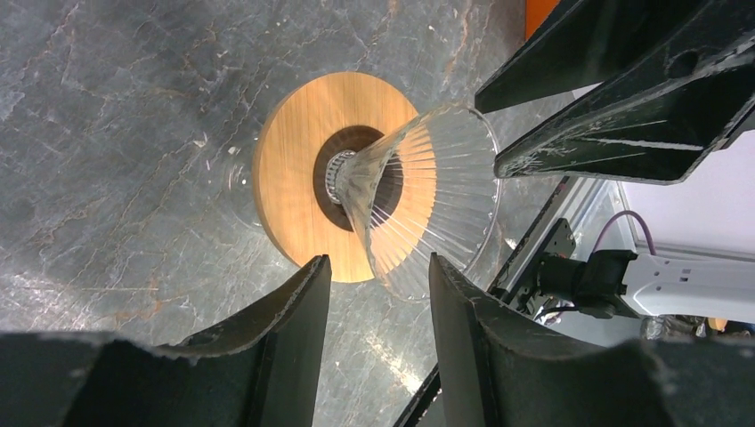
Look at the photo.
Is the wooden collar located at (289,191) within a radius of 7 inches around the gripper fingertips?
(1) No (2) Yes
2
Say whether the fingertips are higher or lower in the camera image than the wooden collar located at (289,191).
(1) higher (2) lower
2
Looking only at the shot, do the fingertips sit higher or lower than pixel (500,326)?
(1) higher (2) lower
1
